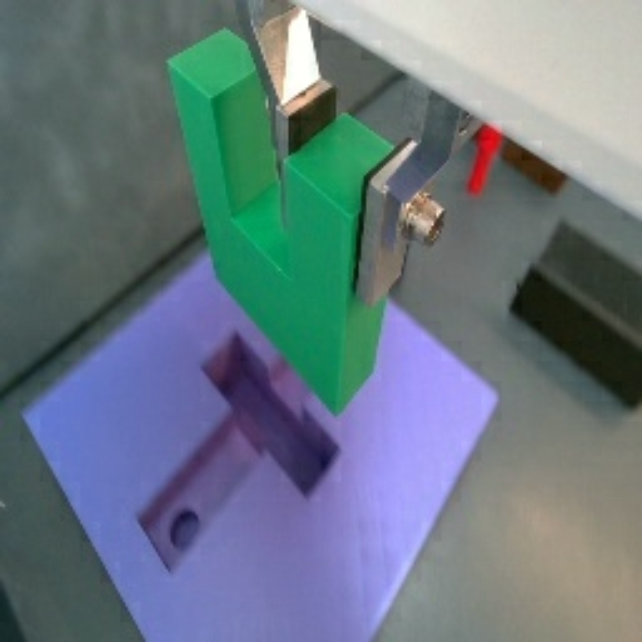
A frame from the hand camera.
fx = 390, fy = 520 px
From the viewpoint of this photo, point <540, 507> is 0.293 m away.
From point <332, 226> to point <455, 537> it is 0.227 m.
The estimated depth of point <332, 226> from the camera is 0.131 m.
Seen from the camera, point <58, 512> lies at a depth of 0.280 m.
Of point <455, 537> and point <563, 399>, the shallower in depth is point <455, 537>.
